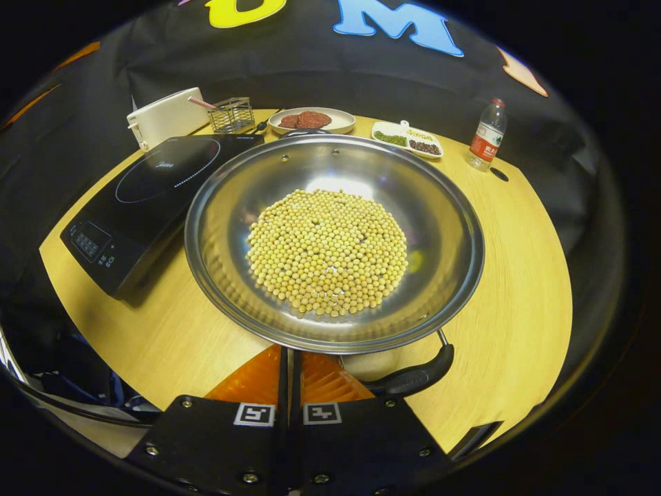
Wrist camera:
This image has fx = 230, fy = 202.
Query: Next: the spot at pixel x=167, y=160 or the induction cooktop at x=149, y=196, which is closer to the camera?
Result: the induction cooktop at x=149, y=196
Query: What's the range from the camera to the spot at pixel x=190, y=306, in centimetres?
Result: approx. 19.4 cm
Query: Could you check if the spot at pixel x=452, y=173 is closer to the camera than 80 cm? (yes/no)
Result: yes
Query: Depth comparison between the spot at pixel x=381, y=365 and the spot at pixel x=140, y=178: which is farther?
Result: the spot at pixel x=140, y=178
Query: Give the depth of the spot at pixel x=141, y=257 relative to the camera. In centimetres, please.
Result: approx. 16.8 cm
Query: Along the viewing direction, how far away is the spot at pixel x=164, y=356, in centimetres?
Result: approx. 15.4 cm
